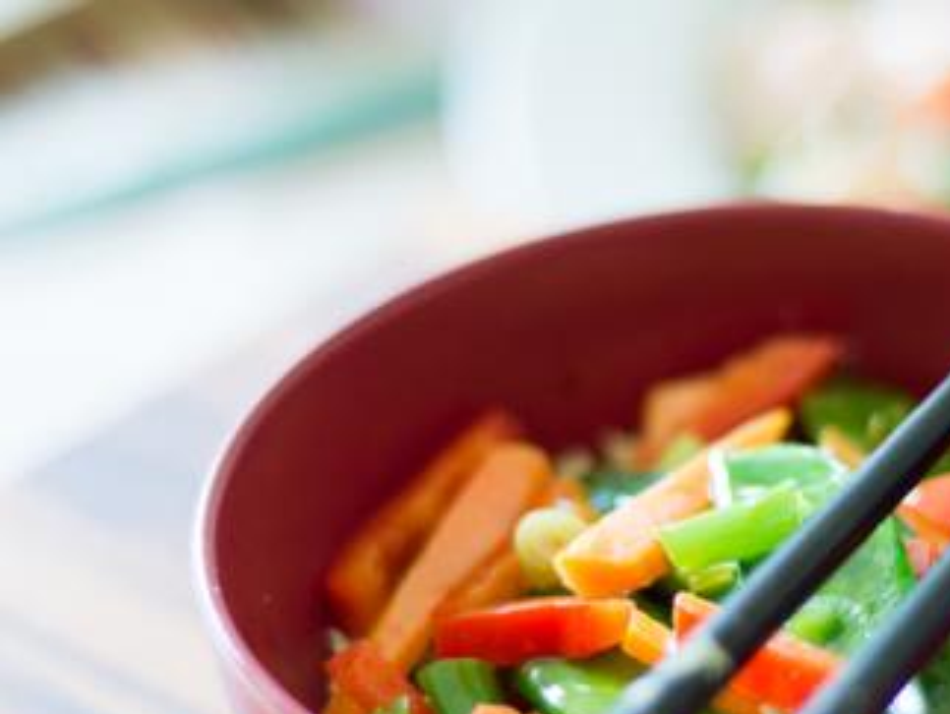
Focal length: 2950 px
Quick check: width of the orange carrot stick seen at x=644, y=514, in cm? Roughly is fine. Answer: 1
